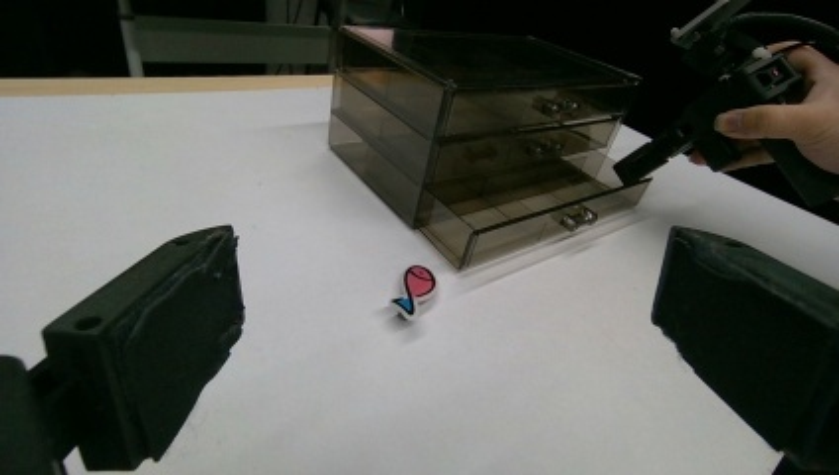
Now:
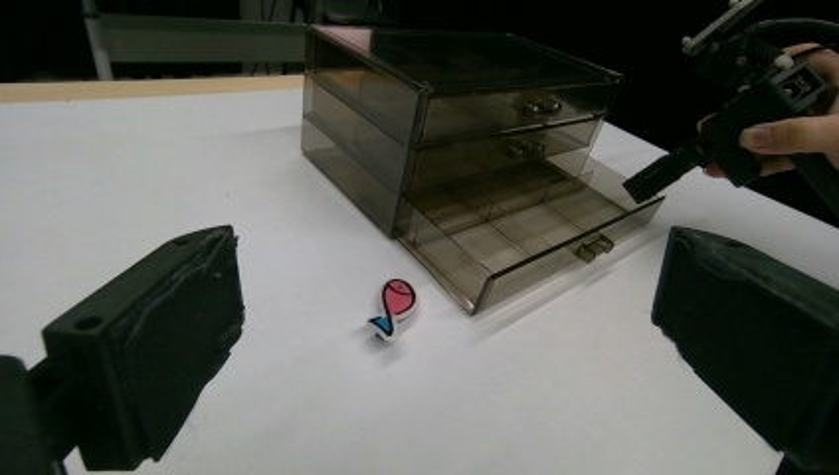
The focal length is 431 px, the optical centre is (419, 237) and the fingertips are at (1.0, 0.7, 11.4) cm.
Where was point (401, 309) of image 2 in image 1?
[422, 292]
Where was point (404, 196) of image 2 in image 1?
[427, 188]
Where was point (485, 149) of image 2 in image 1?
[505, 146]
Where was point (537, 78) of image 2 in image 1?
[556, 78]
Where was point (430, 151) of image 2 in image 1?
[452, 146]
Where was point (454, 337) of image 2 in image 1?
[471, 318]
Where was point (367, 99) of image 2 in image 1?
[394, 96]
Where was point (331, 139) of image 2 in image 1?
[358, 134]
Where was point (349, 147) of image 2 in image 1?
[375, 141]
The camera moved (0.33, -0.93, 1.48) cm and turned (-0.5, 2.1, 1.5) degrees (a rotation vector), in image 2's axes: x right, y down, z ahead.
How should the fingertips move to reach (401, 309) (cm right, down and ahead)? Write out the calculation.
Match in image 1: (422, 292)
Lens distortion: small
Without the rotation = (422, 292) rotated by (0.5, -2.1, -1.5) degrees = (408, 288)
Parallax in y = 288 - 309 = -21 px
Pixels from centre = 288 - 237 = 51 px
Depth = (focal length · move down - pixels from centre · move ahead) / parallax = (431 · (-0.93) - 51 · 1.48) / (-21) = (-400.83 - 75.48) / (-21) = -476.31 / (-21) = 22.7 cm
Right of the camera = (x - centre x) · depth / focal length = (401 - 419) · 22.7 / 431 = -0.9 cm
Down from the camera = (y - centre y) · depth / focal length = (309 - 237) · 22.7 / 431 = 3.8 cm
Offset = (right, down, depth) - fingertips = (-0.9, 3.8, 22.7) - (1.0, 0.7, 11.4) = (-1.9, 3.1, 11.3) cm
Would closing now pinch that exact spot? no
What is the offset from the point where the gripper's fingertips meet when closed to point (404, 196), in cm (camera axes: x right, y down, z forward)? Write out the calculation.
Match in image 1: (427, 188)
Lens distortion: small
Without the rotation = (427, 188) rotated by (0.5, -2.1, -1.5) degrees = (410, 184)
Parallax in y = 184 - 196 = -12 px
Pixels from centre = 184 - 237 = -53 px
Depth = (focal length · move down - pixels from centre · move ahead) / parallax = (431 · (-0.93) - (-53) · 1.48) / (-12) = (-400.83 - (-78.44)) / (-12) = -322.39 / (-12) = 26.9 cm
Right of the camera = (x - centre x) · depth / focal length = (404 - 419) · 26.9 / 431 = -0.9 cm
Down from the camera = (y - centre y) · depth / focal length = (196 - 237) · 26.9 / 431 = -2.6 cm
Offset = (right, down, depth) - fingertips = (-0.9, -2.6, 26.9) - (1.0, 0.7, 11.4) = (-1.9, -3.3, 15.5) cm
Would closing now pinch that exact spot? no
